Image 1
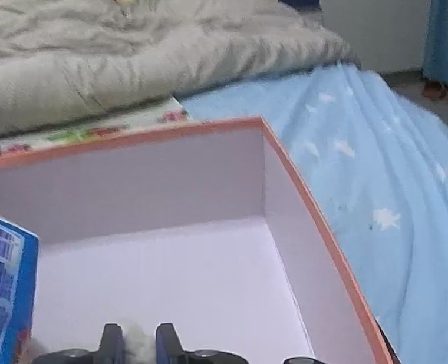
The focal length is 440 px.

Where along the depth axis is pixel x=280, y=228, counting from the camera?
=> 16.1 inches
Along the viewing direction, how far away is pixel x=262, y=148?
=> 17.1 inches
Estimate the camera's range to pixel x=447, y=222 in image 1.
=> 17.7 inches
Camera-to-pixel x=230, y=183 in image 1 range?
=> 17.8 inches
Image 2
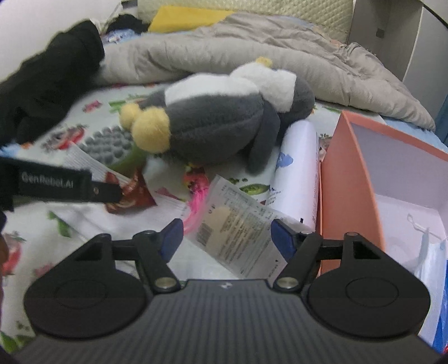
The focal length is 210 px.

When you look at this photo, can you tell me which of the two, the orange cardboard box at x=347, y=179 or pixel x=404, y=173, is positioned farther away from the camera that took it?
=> pixel x=404, y=173
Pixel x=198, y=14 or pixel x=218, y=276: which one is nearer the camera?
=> pixel x=218, y=276
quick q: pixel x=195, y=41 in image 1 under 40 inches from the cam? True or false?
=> true
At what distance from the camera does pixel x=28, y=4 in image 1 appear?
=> 39.5 inches
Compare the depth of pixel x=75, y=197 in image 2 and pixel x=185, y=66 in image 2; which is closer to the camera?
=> pixel x=75, y=197 in image 2
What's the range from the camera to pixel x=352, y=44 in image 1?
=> 77.4 inches
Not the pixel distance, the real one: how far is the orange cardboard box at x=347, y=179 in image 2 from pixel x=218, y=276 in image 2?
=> 6.3 inches
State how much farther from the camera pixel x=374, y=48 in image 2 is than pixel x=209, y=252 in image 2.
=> 43.7 inches
